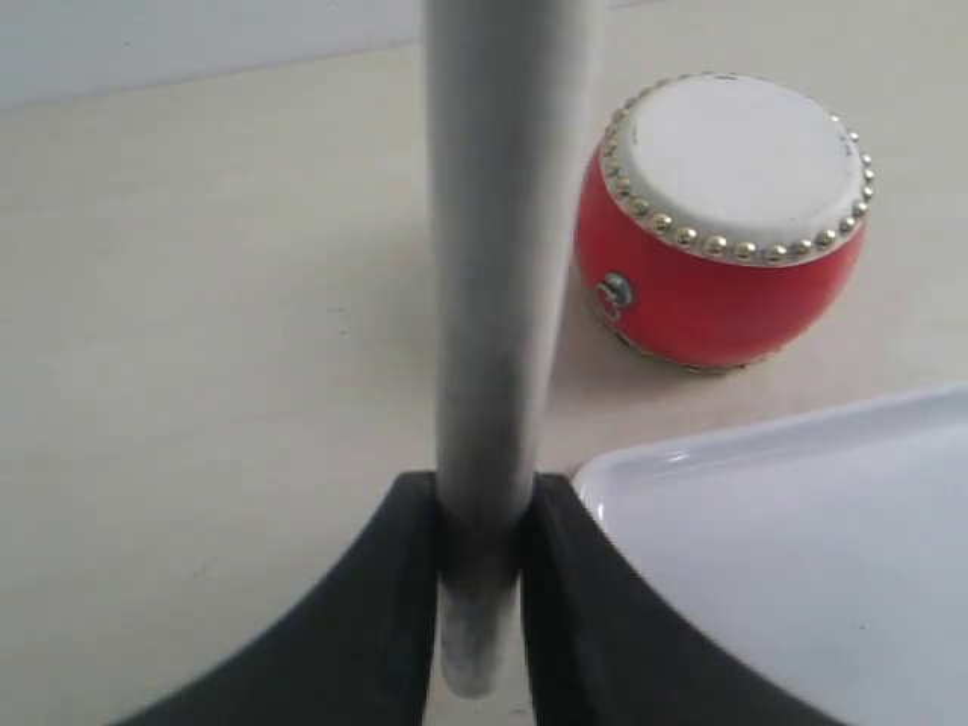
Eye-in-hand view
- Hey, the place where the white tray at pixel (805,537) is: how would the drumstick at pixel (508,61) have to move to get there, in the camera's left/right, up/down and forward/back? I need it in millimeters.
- right by 150 mm, then down by 119 mm, then forward by 294 mm
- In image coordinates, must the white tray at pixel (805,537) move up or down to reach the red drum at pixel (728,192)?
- up
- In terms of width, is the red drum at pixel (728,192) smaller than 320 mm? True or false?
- true
